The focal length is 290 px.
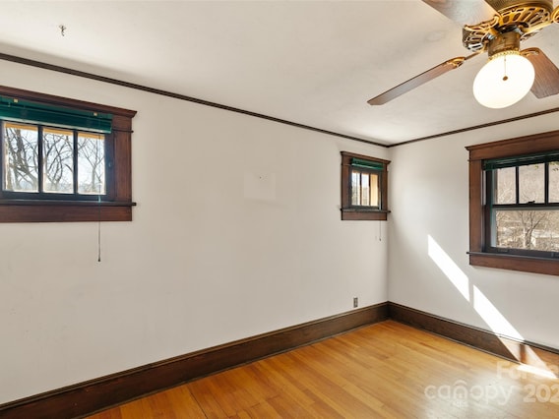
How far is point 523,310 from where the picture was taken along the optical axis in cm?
294

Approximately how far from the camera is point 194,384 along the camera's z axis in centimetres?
254

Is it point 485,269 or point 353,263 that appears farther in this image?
point 353,263

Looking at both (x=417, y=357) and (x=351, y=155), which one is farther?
(x=351, y=155)

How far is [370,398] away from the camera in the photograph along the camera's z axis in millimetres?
2353

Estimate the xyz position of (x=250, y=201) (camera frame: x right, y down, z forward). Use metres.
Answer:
(-0.29, -0.09, 2.98)

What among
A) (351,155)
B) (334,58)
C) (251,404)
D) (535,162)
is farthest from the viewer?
(351,155)

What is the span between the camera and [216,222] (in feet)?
9.03

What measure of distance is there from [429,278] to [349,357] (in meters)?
1.54

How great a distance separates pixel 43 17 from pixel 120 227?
1385 mm

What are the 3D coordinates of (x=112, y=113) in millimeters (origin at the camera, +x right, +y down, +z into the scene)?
(-1297, -747, 2285)

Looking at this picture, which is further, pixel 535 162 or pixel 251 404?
pixel 535 162

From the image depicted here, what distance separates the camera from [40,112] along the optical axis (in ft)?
6.65

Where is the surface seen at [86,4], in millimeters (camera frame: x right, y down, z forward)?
(-960, -1019, 1459)

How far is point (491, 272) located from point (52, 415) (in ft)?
13.6

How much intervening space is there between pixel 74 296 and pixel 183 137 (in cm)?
150

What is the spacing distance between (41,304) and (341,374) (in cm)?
249

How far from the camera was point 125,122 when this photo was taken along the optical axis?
2.34 metres

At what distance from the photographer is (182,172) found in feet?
8.46

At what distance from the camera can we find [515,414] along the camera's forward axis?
215 centimetres

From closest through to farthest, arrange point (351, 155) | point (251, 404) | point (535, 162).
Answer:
1. point (251, 404)
2. point (535, 162)
3. point (351, 155)

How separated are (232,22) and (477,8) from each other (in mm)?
1144

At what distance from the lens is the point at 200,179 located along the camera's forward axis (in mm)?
2667
